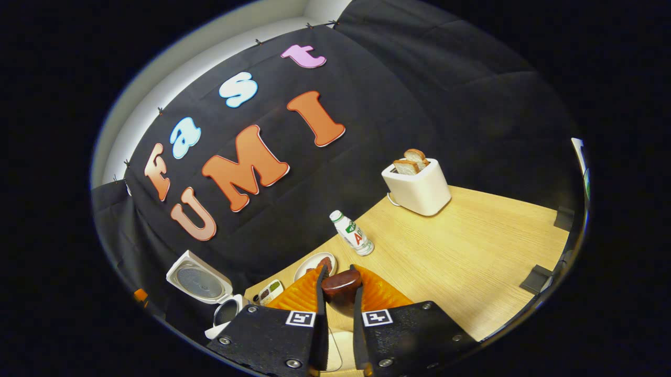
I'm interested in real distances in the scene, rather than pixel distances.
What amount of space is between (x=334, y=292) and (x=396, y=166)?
1.494 feet

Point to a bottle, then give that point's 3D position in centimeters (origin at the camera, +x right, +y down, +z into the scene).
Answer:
(352, 233), at (4.6, 13.4, 45.9)

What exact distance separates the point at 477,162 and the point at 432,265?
69.6 cm

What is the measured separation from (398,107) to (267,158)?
72.5cm

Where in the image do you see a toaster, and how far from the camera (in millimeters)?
(418, 185), 396 millimeters

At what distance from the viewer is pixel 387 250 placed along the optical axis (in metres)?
0.450

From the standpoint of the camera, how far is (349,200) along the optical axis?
0.807 m

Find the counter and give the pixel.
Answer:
(472, 261)

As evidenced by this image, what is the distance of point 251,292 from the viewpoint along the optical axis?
65.0cm

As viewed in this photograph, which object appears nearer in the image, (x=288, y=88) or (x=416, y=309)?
(x=416, y=309)

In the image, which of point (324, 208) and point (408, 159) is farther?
point (324, 208)

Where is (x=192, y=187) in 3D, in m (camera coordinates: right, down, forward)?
(-0.733, -0.024, 0.621)

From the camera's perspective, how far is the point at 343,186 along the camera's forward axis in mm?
787

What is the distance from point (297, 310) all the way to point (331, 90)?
87.4 cm

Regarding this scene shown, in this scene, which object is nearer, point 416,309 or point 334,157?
point 416,309

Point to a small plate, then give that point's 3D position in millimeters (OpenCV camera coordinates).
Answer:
(310, 264), at (-105, 334, 618)

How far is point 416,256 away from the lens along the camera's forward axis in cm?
36.2

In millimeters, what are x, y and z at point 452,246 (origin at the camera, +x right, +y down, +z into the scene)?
(271, 146, 306)

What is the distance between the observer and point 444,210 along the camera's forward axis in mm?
421

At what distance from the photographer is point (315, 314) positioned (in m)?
0.065

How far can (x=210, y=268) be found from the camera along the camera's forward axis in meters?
0.393
